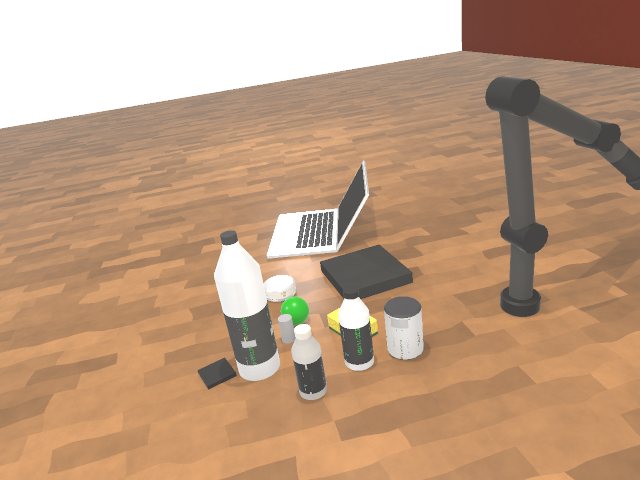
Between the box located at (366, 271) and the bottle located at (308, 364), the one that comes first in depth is the bottle.
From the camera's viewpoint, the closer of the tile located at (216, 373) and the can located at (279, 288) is the tile.
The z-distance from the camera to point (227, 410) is 36.4 in.
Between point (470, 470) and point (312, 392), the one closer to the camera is point (470, 470).
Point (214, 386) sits 39.0 in from the camera.
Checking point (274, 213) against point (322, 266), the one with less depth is point (322, 266).
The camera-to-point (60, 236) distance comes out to 74.2 in.
